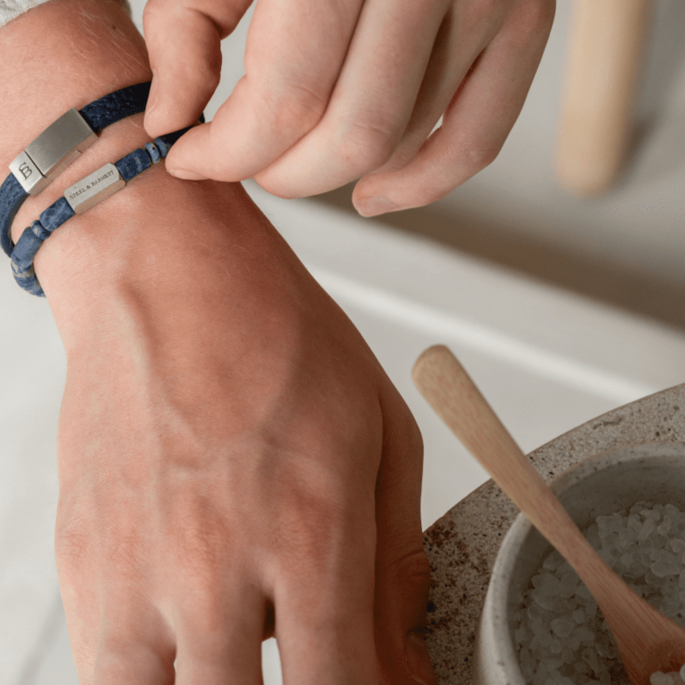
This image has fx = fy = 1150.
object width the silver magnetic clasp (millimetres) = 11
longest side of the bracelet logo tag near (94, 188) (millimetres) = 16
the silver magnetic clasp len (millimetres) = 24
